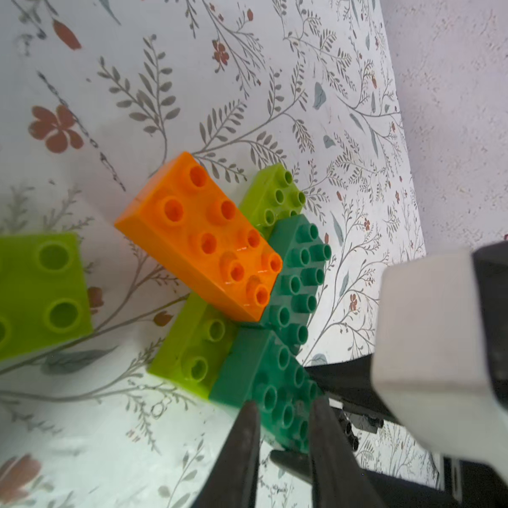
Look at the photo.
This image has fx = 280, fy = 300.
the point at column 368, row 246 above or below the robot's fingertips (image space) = above
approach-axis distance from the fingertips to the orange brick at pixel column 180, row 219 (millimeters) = 27
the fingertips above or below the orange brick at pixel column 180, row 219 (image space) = below
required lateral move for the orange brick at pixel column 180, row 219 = left
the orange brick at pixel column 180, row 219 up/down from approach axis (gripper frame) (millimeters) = 54 up
